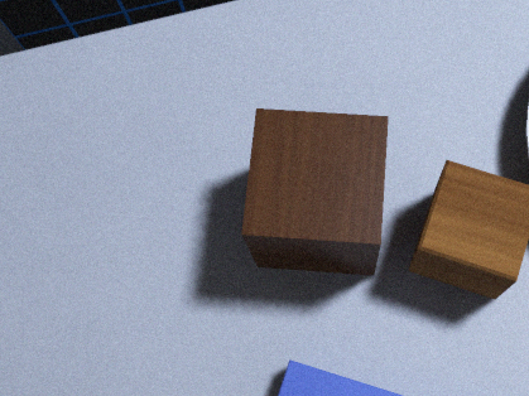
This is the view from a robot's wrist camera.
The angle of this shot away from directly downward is 20°.
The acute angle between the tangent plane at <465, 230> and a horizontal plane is 0°.
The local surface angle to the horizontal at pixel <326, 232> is 0°.
